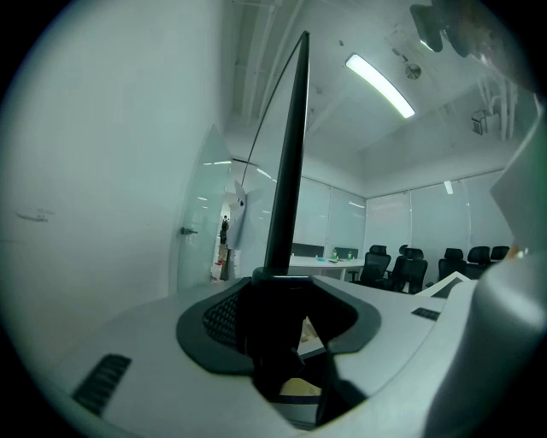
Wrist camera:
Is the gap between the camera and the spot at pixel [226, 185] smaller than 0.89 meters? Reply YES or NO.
NO
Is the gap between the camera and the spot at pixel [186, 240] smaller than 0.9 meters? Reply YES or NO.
NO
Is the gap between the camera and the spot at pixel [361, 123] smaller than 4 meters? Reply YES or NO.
YES
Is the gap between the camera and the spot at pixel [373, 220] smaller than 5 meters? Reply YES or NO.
YES
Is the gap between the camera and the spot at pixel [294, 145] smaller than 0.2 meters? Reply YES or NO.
YES
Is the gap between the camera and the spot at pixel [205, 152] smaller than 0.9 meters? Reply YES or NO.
NO
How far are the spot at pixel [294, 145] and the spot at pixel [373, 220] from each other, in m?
3.16 meters
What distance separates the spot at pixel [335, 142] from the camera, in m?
2.59 meters
